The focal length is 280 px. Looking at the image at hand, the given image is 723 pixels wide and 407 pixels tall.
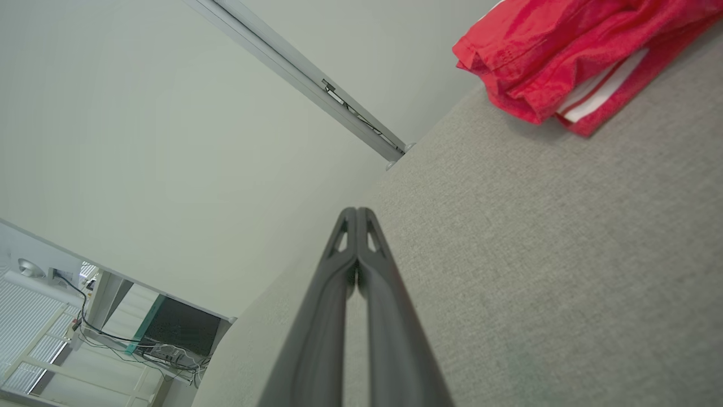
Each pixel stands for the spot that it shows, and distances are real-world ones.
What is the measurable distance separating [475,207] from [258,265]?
36.21 inches

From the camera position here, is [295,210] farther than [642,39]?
Yes

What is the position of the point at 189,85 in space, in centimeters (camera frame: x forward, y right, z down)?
(64.3, -39.7, -26.3)

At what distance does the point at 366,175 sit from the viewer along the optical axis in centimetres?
78.1

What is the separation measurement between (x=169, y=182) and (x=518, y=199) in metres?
0.891

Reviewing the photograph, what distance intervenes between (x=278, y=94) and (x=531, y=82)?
1.891 ft

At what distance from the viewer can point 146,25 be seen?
57.3cm

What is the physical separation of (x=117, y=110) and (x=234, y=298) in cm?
76.6

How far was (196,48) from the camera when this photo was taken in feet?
1.967

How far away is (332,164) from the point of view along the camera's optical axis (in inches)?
30.00

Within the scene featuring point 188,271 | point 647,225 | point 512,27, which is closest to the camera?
point 647,225

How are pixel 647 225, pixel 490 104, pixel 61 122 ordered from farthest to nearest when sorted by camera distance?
pixel 61 122 → pixel 490 104 → pixel 647 225

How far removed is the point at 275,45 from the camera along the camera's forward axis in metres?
0.599

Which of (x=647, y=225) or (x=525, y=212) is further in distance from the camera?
(x=525, y=212)

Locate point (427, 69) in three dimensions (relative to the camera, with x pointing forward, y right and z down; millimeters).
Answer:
(625, 155, -289)

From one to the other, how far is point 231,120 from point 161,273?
28.20 inches

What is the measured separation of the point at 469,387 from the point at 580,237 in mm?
110

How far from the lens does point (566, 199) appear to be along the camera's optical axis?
17.8 centimetres

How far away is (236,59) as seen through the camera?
2.011 ft

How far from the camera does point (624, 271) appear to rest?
13.4 cm

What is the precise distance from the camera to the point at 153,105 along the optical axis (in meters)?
0.669

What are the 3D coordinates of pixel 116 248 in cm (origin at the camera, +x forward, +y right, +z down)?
(94.5, -84.7, 17.8)

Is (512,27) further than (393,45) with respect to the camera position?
No
